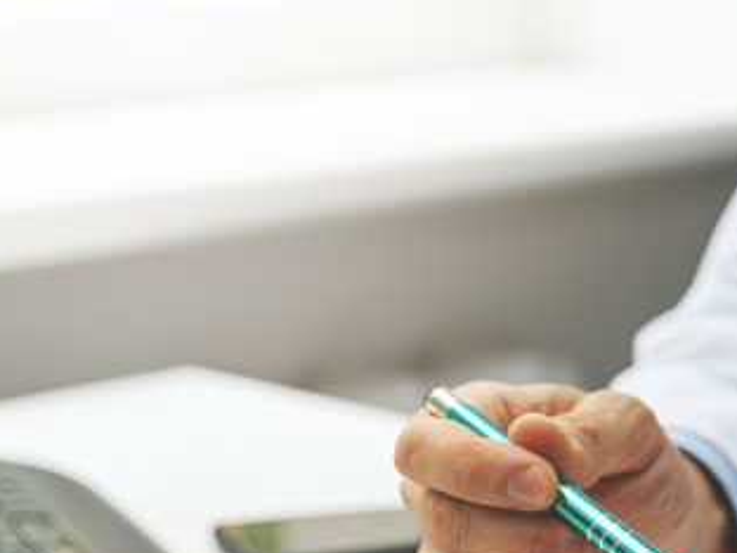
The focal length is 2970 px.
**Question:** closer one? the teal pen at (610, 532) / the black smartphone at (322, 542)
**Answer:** teal pen

